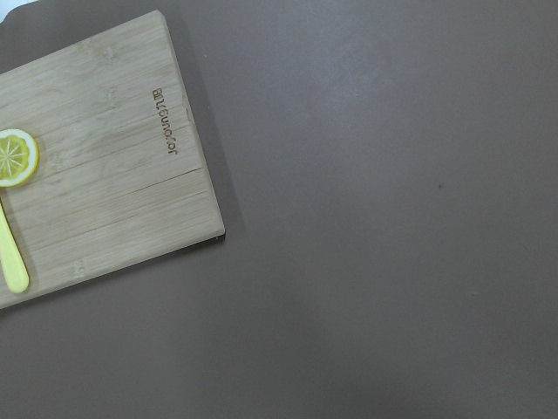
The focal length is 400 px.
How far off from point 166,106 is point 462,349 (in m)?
0.348

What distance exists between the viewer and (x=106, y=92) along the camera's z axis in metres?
0.406

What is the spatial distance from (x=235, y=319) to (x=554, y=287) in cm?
27.3

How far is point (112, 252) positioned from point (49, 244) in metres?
0.067

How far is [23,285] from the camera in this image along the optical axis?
0.382 metres

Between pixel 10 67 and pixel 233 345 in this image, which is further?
pixel 10 67

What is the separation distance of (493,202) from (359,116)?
5.52 inches

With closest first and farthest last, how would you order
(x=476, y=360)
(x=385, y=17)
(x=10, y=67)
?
1. (x=476, y=360)
2. (x=385, y=17)
3. (x=10, y=67)

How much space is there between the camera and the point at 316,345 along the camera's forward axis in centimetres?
35.6

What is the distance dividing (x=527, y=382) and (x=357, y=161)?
23.2 cm

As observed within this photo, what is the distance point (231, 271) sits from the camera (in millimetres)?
378

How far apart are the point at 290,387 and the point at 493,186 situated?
0.822ft

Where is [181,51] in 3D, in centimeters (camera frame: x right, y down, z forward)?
(-10.1, -16.3, 41.8)

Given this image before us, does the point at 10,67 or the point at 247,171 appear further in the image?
the point at 10,67

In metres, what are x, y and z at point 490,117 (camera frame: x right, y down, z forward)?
(0.189, -0.081, 0.359)

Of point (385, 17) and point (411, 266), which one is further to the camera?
point (385, 17)

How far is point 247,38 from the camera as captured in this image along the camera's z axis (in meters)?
0.408

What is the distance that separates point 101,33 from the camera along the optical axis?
41.8cm

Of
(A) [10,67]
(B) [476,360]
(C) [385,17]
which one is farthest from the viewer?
(A) [10,67]

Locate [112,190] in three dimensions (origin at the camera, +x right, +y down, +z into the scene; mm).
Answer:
(-161, -17, 390)

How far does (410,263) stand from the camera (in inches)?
13.92

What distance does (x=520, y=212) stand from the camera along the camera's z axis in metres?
0.345

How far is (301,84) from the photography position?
15.44 inches
